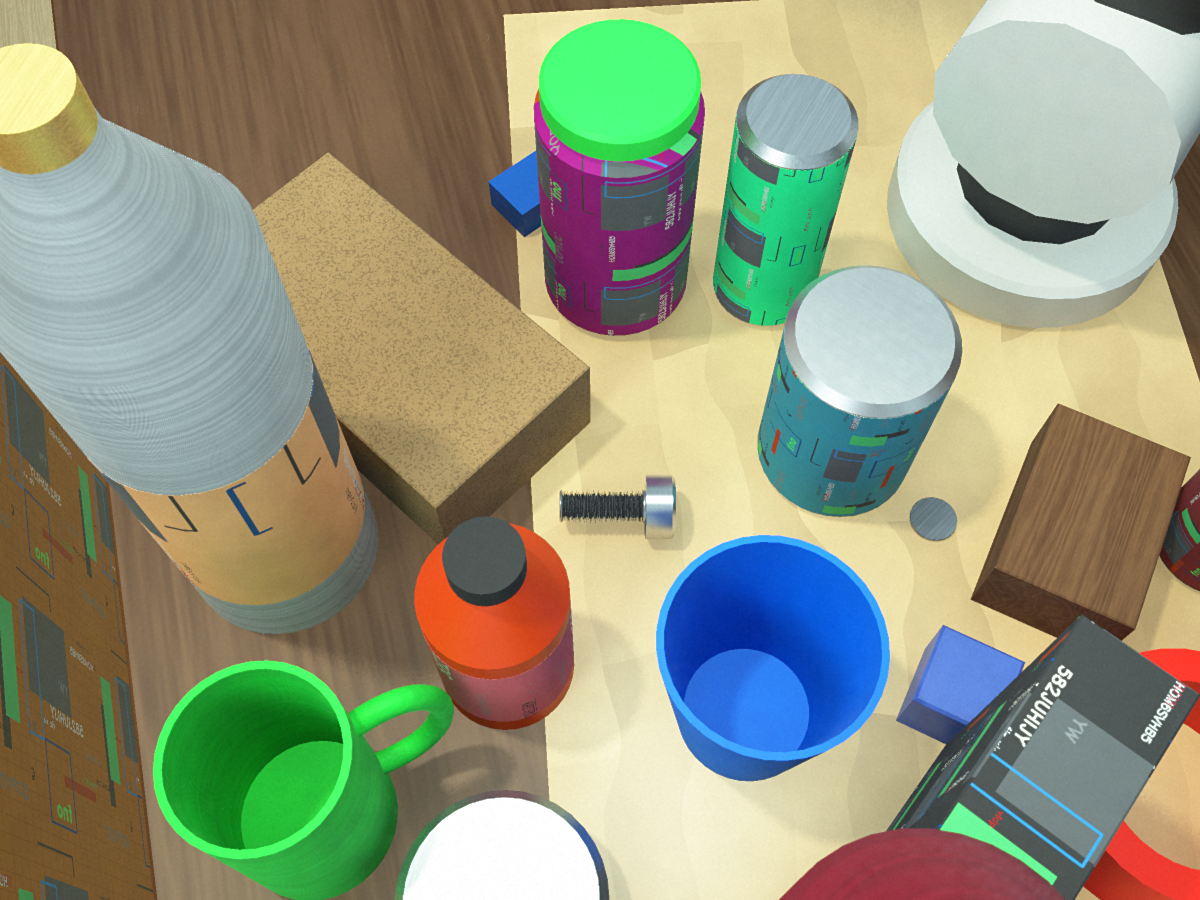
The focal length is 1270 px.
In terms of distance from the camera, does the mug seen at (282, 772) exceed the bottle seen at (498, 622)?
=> yes
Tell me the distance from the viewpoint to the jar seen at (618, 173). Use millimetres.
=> 534 millimetres
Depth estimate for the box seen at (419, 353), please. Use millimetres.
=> 586 millimetres
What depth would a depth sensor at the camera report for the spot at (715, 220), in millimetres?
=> 688 millimetres
